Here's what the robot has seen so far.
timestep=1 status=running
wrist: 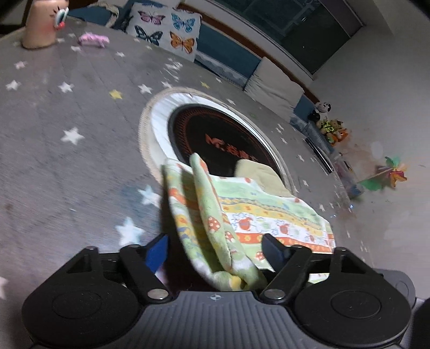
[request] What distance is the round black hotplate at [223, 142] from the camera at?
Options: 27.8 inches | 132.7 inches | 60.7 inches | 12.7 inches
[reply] 12.7 inches
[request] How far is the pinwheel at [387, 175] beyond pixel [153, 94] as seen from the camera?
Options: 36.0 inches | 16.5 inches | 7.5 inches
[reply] 36.0 inches
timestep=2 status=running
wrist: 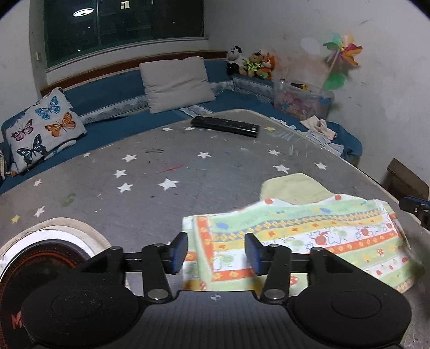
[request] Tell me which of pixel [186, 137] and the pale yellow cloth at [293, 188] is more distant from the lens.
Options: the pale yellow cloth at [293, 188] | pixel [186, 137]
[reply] pixel [186, 137]
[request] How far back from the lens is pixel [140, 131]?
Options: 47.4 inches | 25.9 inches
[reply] 47.4 inches
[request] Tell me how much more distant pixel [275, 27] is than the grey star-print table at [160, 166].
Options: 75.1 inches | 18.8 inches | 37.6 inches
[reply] 37.6 inches
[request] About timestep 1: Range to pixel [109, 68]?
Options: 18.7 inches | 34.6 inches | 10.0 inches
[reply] 10.0 inches
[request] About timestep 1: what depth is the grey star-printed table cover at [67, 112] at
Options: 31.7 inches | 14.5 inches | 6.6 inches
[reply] 6.6 inches
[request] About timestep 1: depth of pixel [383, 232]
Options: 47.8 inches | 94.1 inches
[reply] 47.8 inches
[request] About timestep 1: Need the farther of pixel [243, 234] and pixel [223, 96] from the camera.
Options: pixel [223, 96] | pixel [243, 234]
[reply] pixel [223, 96]
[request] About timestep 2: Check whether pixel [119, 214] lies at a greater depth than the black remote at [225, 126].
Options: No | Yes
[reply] No
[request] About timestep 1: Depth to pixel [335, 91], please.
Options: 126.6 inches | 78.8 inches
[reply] 78.8 inches
